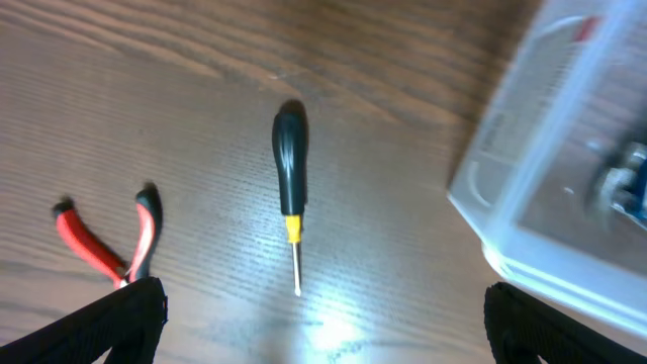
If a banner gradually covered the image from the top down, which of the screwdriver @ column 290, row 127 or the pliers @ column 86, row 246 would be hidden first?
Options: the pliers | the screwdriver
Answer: the screwdriver
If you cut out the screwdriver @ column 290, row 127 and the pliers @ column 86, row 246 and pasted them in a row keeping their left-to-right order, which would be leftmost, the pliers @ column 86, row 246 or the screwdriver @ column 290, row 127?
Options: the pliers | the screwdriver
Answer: the pliers
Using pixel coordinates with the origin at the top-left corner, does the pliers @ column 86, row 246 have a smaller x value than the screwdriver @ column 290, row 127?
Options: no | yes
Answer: yes
